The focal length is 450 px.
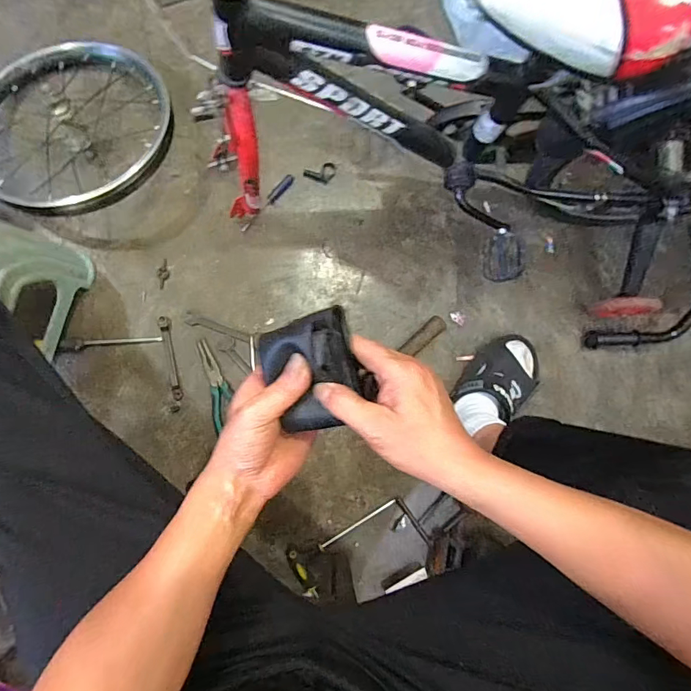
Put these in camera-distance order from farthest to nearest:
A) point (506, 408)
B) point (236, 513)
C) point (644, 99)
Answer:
1. point (506, 408)
2. point (644, 99)
3. point (236, 513)

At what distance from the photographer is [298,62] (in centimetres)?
49.4

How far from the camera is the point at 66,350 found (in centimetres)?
69.5

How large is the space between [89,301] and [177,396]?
0.698ft

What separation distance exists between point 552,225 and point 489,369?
0.301 meters

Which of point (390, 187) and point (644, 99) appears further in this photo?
point (390, 187)

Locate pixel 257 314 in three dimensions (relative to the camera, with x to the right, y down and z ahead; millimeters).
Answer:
(-155, -53, 777)

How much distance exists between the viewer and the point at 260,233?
78.7 cm

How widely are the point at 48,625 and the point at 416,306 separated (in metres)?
0.683

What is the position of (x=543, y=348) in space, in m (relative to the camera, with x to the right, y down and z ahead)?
(0.366, 0.008, 0.862)

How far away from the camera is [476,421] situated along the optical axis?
0.705 m

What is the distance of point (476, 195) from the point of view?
86.6 centimetres

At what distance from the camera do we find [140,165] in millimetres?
683

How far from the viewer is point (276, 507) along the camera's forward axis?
74.5 centimetres

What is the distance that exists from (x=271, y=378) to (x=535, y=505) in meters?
0.218

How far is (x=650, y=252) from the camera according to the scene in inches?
30.07

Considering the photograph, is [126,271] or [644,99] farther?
[126,271]

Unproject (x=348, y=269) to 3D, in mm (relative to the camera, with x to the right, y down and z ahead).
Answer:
(3, -135, 817)

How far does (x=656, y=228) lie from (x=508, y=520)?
626 mm

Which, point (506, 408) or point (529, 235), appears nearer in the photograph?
point (506, 408)

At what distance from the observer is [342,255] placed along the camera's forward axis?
0.824 m

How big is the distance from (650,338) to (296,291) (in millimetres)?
664

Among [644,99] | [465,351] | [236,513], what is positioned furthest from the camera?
[465,351]
